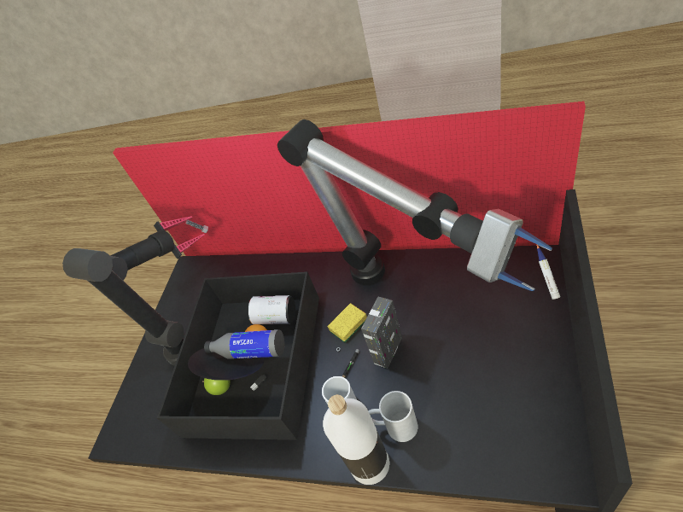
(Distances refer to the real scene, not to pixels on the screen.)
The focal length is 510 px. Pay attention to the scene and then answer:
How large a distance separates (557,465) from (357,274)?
0.66 m

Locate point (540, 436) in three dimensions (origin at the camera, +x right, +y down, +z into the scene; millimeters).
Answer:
(415, 376, 1056)

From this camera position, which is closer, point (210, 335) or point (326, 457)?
point (326, 457)

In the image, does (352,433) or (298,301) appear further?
(298,301)

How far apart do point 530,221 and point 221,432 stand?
37.37 inches

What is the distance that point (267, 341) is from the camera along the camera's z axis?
120.3 cm

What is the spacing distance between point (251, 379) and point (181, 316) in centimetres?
34.1

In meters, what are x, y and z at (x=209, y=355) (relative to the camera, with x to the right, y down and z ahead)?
(-0.333, 0.251, 1.279)

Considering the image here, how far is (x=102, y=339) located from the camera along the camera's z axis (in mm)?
2504

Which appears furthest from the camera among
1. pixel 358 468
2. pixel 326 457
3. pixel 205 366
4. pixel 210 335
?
pixel 210 335

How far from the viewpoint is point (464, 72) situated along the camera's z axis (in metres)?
2.37

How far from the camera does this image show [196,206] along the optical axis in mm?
1518

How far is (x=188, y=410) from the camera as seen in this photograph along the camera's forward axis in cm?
127.2

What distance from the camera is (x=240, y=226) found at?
1.56 meters

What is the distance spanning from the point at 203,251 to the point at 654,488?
5.308 feet

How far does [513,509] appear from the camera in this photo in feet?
5.35

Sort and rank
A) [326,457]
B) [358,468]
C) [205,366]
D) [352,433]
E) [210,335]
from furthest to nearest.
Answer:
[210,335] → [205,366] → [326,457] → [358,468] → [352,433]

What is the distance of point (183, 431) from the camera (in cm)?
120.3

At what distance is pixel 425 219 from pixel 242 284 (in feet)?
1.84

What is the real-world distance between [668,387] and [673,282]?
0.47 metres

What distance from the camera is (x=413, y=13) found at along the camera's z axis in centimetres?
219.2

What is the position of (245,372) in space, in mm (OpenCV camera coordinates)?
(-231, 280, 1219)
